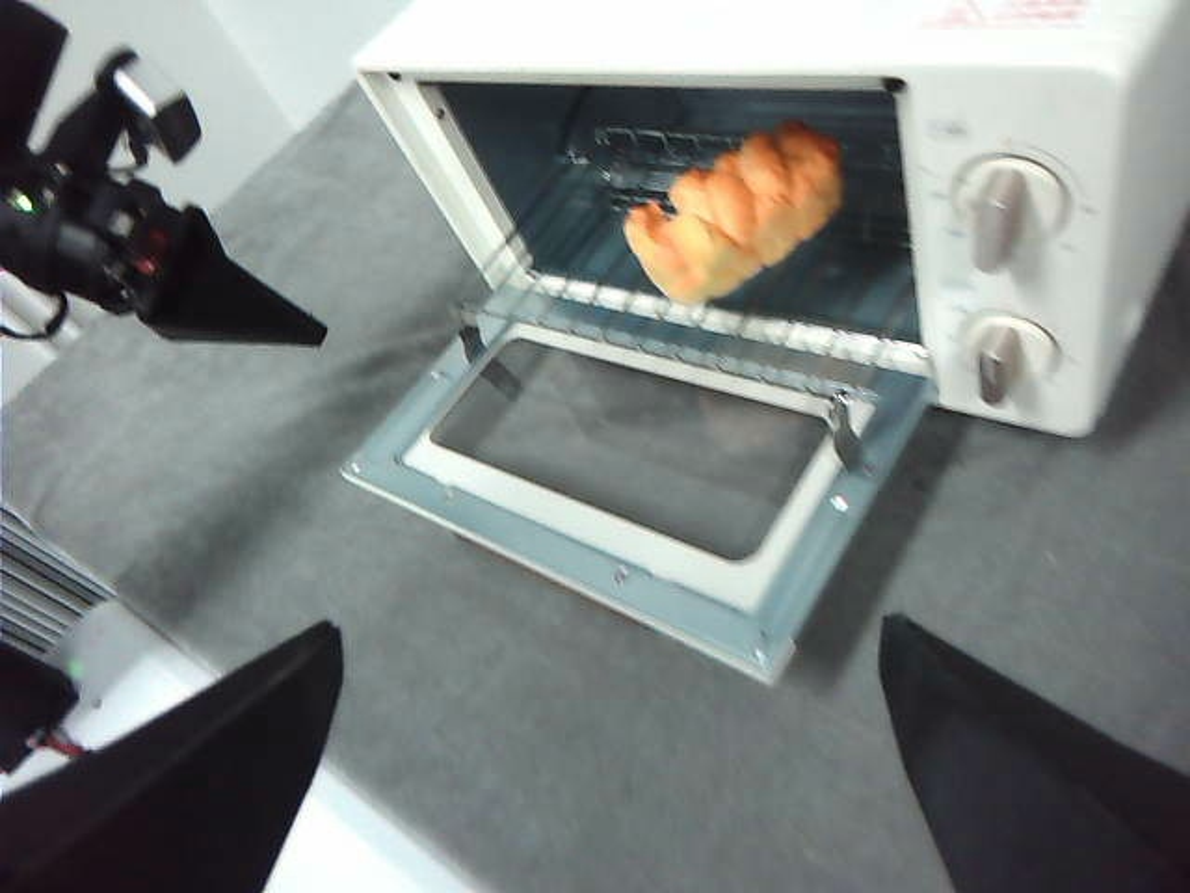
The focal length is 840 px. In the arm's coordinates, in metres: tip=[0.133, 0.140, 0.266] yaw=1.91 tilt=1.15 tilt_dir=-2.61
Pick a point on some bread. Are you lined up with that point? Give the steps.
Bread: at (739, 209)
Where the gripper would land if it went straight down: below the image
Offset right in the image ≈ 0.013 m
Offset up in the image ≈ 0.282 m
Image right, in the arm's axes = (cos(yaw), sin(yaw)) = (cos(1.91), sin(1.91)) = (-0.333, 0.943)
Image up, in the arm's axes = (-sin(yaw), cos(yaw)) = (-0.943, -0.333)
Move = offset right × image right + offset up × image up = 0.013 × (-0.333, 0.943) + 0.282 × (-0.943, -0.333) = (-0.270, -0.082) m
New position = tip + move = (0.133, 0.140) + (-0.270, -0.082) = (-0.137, 0.058) m
Distance to move = √((-0.270)² + (-0.082)²) = 0.282 m
Lined up (within 0.02 m)? 0.282 ≥ 0.02, so no
